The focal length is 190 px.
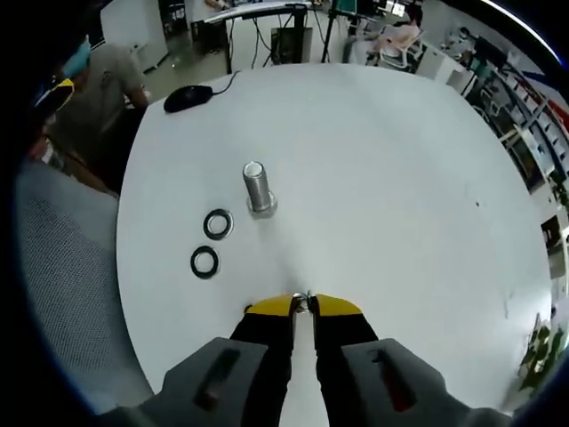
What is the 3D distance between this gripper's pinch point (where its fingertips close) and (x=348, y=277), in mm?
66

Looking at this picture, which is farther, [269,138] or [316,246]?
[269,138]

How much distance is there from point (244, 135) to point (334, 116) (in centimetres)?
15.0

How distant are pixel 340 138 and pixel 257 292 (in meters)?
0.23

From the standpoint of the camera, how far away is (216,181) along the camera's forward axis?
21.6 cm

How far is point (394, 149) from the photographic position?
259 millimetres

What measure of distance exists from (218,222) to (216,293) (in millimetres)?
77

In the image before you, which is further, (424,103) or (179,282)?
(424,103)

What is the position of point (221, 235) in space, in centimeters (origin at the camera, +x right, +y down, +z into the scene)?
(-8.2, 2.6, 18.7)

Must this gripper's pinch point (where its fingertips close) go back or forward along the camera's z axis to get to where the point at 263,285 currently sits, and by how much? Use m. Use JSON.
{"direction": "forward", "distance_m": 0.043}

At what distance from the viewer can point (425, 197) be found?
22.7 cm

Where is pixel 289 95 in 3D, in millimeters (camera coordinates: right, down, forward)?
(-18, -215, 300)

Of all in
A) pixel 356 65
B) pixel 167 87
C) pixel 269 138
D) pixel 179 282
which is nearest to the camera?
pixel 179 282

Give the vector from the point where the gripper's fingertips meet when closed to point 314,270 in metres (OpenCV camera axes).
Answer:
(0.004, 0.004, 0.053)

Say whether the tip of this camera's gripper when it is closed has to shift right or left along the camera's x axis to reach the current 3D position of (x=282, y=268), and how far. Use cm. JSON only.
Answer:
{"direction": "left", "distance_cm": 2.8}

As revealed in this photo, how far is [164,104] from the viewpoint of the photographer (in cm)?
26.3

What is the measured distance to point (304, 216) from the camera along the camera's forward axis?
20.4 cm

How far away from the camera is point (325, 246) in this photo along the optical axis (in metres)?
0.19

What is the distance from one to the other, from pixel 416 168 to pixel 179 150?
0.37 meters

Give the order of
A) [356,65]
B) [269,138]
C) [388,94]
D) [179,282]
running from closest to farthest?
[179,282]
[269,138]
[388,94]
[356,65]

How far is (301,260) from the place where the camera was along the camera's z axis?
184 millimetres

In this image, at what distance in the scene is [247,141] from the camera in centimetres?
24.5

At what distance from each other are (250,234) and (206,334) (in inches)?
4.72

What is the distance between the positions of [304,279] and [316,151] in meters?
0.16

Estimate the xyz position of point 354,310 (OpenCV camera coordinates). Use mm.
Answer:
(28, 51, 82)

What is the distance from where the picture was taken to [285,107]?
283 millimetres

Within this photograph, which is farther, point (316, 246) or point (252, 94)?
point (252, 94)
